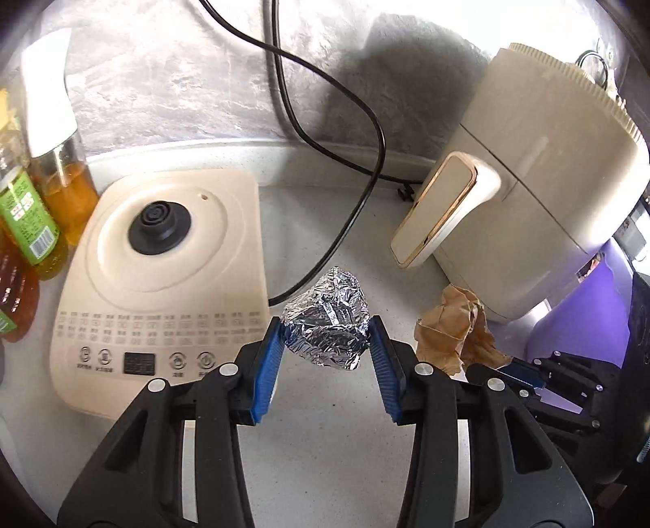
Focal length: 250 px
**Question:** Checking: how far is the spot at 167,343 from my camera right now?
A) 43.0 centimetres
B) 18.5 centimetres
C) 12.1 centimetres
D) 28.2 centimetres
**Answer:** C) 12.1 centimetres

**Question:** is the spot at 464,160 closer than 30 centimetres to the camera
A) No
B) Yes
**Answer:** B) Yes

**Question:** What's the 3D distance the spot at 289,124 to the spot at 145,332?
A) 11.4 centimetres
B) 90.3 centimetres
C) 22.8 centimetres
D) 45.4 centimetres
**Answer:** C) 22.8 centimetres

**Question:** how far away is the spot at 429,57 from the camera in this shot
A) 30.6 centimetres
B) 18.8 centimetres
**Answer:** B) 18.8 centimetres

**Question:** What's the as-the-crow-flies distance from the spot at 507,345 to the spot at 371,250?
A) 34.5 centimetres
B) 108.7 centimetres
C) 61.3 centimetres
D) 19.4 centimetres
**Answer:** D) 19.4 centimetres

